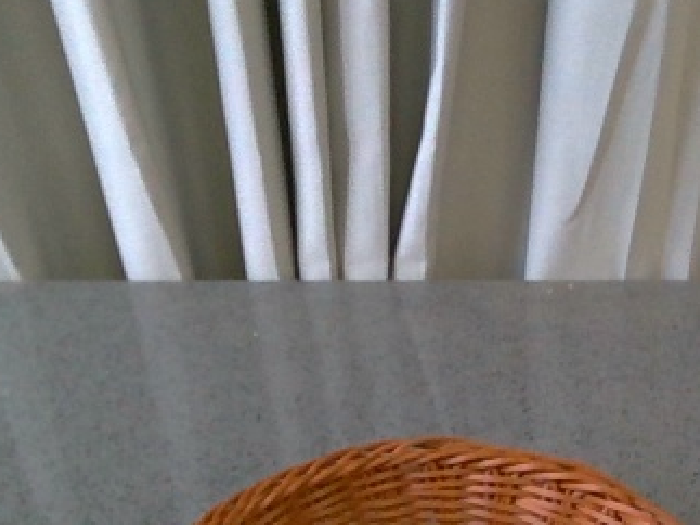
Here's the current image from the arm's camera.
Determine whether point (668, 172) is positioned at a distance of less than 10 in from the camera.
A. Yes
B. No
B. No

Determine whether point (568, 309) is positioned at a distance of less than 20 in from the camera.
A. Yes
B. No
B. No

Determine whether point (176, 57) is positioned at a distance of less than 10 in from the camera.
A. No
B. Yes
A. No

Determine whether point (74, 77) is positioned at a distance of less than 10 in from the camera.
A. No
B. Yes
A. No

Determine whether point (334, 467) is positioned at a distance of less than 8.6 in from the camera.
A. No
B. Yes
A. No

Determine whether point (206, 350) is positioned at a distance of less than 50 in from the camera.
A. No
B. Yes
B. Yes

